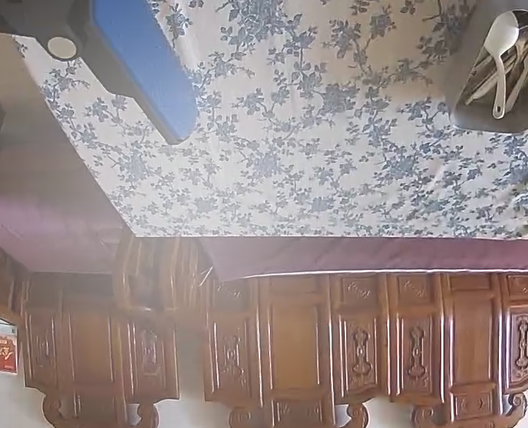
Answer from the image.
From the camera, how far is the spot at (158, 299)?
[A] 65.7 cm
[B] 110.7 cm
B
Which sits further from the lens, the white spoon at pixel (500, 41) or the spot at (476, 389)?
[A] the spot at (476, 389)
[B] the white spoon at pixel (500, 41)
A
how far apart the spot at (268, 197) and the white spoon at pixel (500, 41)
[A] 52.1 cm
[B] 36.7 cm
A
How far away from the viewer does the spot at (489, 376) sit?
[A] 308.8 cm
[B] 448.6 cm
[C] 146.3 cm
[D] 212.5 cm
C
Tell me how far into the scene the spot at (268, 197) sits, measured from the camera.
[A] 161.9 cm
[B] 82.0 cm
B
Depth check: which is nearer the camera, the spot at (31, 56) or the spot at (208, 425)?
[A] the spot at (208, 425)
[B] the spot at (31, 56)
B
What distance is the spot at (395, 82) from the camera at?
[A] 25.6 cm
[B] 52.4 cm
B
